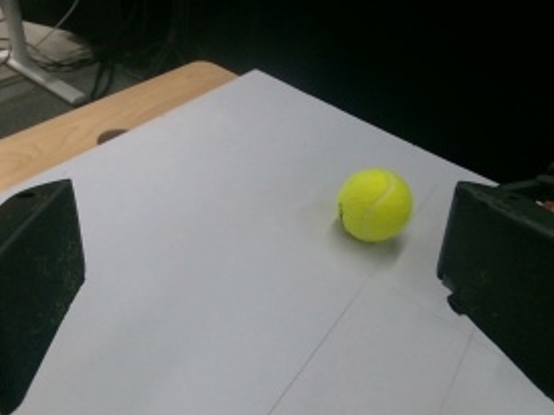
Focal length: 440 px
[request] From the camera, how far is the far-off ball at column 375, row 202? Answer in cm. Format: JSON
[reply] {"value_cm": 37.3}
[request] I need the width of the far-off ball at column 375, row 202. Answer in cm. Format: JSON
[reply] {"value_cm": 6.3}
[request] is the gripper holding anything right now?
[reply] No, there's nothing between the jaws.
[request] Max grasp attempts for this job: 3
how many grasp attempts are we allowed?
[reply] Up to 3 grasp attempts are allowed.
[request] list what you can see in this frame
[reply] A tennis ball, a white sheet on a wooden table, two dark gripper jaws, and a pale metal leg and some cables in the background.
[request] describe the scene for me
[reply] A yellow-green tennis ball sits on a white sheet covering most of a wooden table. Dark gripper jaws show at the left and right edges. Behind the table it's mostly dark, with a pale metal leg and some cables at the upper left.
